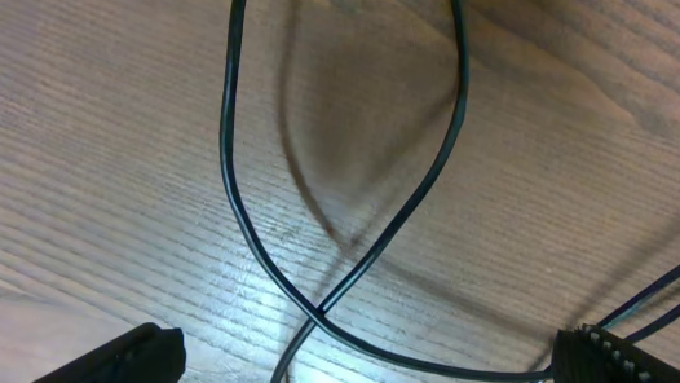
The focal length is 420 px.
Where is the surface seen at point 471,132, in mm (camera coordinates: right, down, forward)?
(64, -28, 200)

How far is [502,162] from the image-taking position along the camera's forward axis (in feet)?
0.658

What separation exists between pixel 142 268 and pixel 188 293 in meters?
0.025

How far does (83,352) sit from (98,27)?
15.8 centimetres

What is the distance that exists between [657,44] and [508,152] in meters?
0.089

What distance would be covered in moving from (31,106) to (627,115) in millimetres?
284

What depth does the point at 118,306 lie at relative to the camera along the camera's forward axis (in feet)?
0.706

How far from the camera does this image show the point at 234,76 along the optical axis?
0.655 ft

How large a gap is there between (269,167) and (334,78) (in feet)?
0.171

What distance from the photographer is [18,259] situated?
0.214 metres

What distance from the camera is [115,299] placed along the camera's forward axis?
215mm

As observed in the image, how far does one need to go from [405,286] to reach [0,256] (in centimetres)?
19.8

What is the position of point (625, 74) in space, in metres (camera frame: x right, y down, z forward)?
(0.139, -0.057, 0.194)

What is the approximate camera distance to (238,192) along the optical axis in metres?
0.202

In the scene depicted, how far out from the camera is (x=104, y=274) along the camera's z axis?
214mm

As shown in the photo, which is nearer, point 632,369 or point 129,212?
point 632,369

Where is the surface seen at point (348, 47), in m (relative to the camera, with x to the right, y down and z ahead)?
(0.004, -0.067, 0.198)

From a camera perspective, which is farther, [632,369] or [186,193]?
[186,193]

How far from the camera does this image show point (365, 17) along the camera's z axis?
0.196 meters

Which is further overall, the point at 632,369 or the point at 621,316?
the point at 621,316

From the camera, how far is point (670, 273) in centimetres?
20.3
